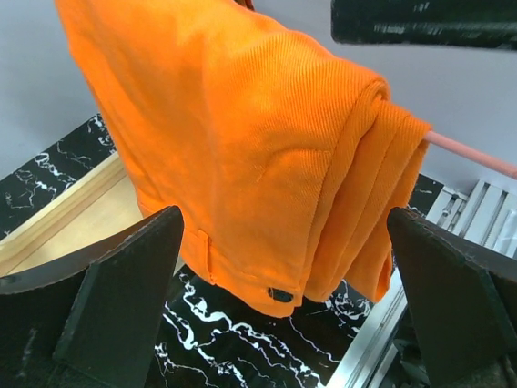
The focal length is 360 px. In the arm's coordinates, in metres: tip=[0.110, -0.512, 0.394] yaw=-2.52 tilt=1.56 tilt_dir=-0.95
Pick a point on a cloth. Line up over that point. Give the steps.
Cloth: at (282, 148)
Going straight down, the gripper lands at: (305, 383)
Offset right in the image ≈ -0.002 m
Offset up in the image ≈ 0.028 m
Image right, in the arm's axes = (cos(yaw), sin(yaw)) = (cos(-2.52), sin(-2.52)) = (-0.813, -0.582)
Image up, in the arm's axes = (-sin(yaw), cos(yaw)) = (0.582, -0.813)
Move = offset right * image right + offset up * image up = -0.002 * (-0.813, -0.582) + 0.028 * (0.582, -0.813) = (0.018, -0.022) m
Goal = tip + move = (0.110, -0.512) + (0.018, -0.022) = (0.128, -0.534) m
Length of the move = sqrt(0.018^2 + (-0.022)^2) = 0.028 m
Lined up to begin with (within 0.02 m)? 0.028 >= 0.02, so no
